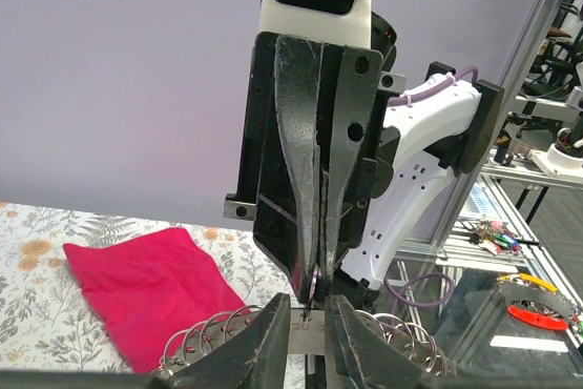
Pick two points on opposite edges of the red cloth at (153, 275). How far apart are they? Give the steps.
Physical size ≈ 21.0 cm
Endpoints: (98, 314), (196, 246)
Size in pixels = √((196 - 98)² + (314 - 246)²) = 119 px
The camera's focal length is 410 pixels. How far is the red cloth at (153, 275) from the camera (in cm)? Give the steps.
Depth = focal length · physical size / size in pixels = 410 · 21.0 / 119 = 72.4 cm
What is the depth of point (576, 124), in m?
1.290
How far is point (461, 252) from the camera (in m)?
0.930
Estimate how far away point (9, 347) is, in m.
0.559
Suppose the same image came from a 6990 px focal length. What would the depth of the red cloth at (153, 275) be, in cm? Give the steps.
Depth = focal length · physical size / size in pixels = 6990 · 21.0 / 119 = 1233.5 cm
